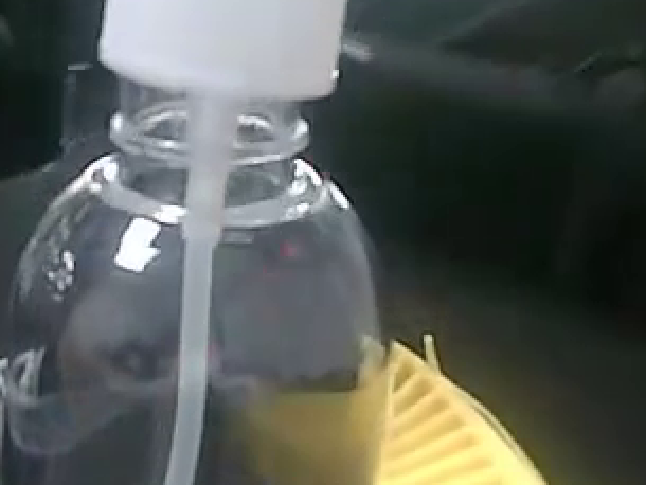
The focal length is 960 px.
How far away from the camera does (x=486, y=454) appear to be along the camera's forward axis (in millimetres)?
105

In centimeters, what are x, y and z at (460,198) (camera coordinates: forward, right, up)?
(49.5, 6.8, 2.3)

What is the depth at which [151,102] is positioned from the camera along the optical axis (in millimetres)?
91

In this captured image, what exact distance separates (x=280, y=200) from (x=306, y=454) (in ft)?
0.083

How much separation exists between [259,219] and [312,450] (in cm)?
2.4

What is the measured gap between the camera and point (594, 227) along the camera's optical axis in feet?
1.516

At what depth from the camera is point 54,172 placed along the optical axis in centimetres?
55.0

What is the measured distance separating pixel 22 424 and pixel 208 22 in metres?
0.048

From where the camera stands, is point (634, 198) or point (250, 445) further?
point (634, 198)

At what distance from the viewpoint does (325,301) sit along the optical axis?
0.321ft

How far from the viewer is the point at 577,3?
545 millimetres

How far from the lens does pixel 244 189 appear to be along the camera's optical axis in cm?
9.3

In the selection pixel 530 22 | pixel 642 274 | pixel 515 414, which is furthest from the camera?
pixel 530 22

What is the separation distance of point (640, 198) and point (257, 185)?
38.2 centimetres

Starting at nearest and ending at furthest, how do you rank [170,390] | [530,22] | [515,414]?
1. [170,390]
2. [515,414]
3. [530,22]

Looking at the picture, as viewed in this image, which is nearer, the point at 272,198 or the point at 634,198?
the point at 272,198

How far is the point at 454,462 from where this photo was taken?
0.105m

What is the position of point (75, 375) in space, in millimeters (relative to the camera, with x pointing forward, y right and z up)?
(95, -25, -13)

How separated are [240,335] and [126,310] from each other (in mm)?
11

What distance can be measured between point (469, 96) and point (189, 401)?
1.286 ft

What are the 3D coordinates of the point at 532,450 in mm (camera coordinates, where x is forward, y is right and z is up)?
(361, 73, -73)

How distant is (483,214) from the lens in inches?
19.34

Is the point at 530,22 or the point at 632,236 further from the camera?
the point at 530,22
